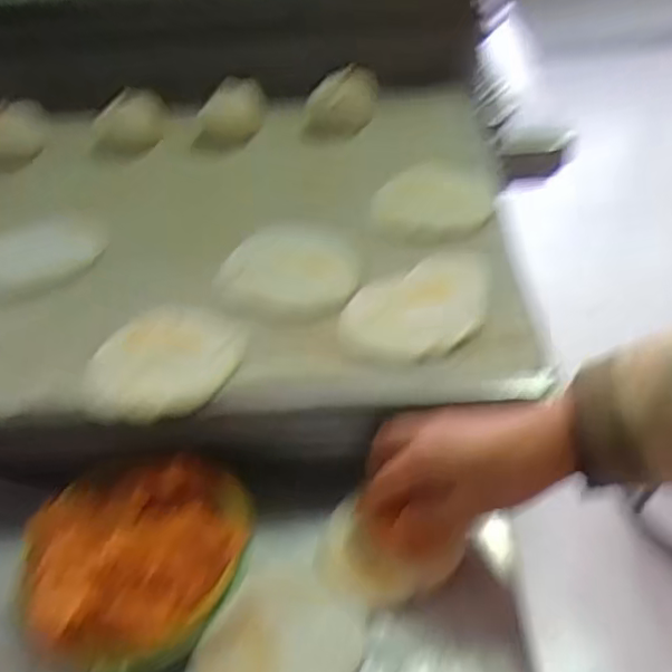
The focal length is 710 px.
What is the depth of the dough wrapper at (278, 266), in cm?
53.4
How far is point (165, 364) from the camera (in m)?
0.470
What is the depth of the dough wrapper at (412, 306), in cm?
49.3
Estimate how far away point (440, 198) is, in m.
0.579
